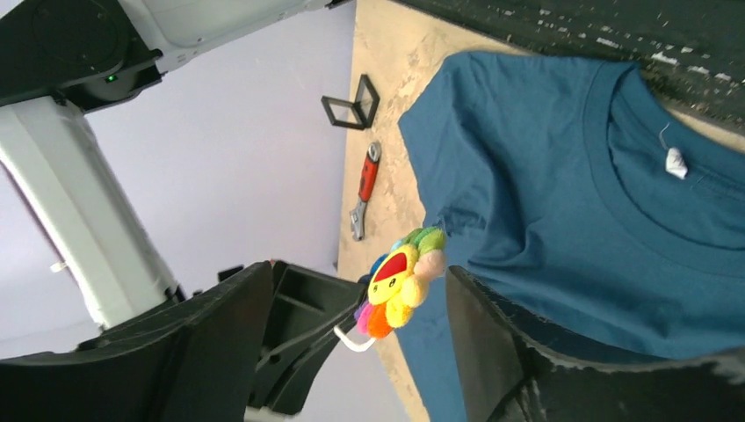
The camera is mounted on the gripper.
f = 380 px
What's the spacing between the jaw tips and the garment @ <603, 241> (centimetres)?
25.7
